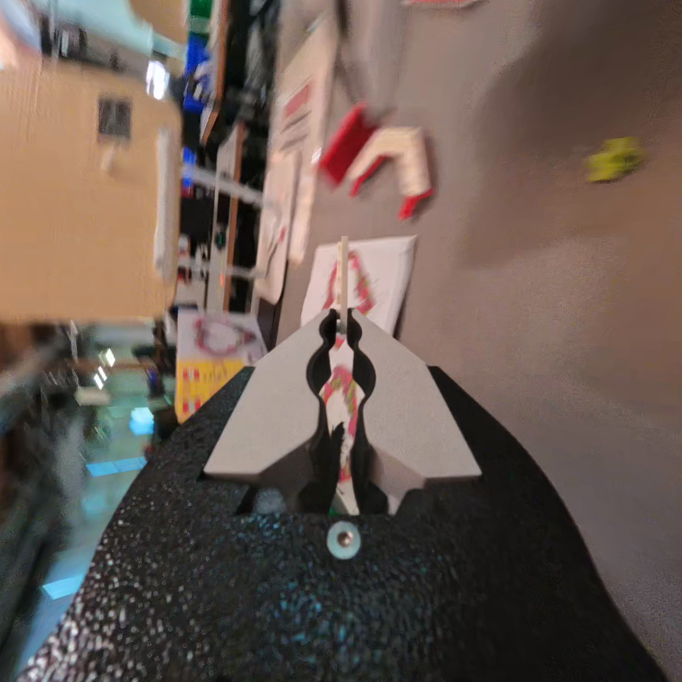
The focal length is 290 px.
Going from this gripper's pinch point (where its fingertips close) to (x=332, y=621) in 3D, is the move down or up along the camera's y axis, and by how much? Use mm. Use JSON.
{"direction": "down", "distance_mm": 55}

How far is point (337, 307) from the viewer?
0.294m

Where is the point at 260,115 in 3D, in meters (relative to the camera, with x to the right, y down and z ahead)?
(-1.011, -2.820, 3.581)

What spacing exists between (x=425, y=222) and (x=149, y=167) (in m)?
0.411

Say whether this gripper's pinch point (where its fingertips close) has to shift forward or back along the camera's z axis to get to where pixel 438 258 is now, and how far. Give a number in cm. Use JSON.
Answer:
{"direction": "forward", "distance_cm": 4.2}

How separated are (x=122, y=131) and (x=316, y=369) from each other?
51.1 cm

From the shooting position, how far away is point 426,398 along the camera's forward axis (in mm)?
83

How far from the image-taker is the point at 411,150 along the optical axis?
203 mm

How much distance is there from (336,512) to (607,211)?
31.1 cm

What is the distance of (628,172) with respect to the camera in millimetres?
114

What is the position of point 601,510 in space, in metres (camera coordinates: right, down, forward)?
(0.109, 0.071, 0.119)

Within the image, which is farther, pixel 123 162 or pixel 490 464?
pixel 123 162

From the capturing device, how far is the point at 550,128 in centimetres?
13.8

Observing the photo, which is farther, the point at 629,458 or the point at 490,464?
the point at 629,458

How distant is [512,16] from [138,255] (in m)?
0.440

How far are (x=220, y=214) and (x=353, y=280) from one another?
4.993 ft

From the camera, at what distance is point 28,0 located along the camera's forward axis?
454.1cm

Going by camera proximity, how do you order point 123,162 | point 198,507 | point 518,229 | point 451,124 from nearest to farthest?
point 198,507 < point 518,229 < point 451,124 < point 123,162

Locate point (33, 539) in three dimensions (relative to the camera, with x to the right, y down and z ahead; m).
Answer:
(-5.202, 3.351, 4.842)

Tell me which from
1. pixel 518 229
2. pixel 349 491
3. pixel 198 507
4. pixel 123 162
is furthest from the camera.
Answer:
pixel 123 162

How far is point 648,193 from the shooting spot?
0.109 meters

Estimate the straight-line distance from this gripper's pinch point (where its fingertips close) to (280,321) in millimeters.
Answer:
323

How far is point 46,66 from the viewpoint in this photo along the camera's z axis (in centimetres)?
37.6

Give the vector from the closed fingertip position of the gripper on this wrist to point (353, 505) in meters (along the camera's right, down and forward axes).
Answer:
(0.011, 0.166, 0.110)

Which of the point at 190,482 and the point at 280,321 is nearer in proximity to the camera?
the point at 190,482

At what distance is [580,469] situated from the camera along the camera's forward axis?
0.412 feet

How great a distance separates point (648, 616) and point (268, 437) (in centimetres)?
15.8
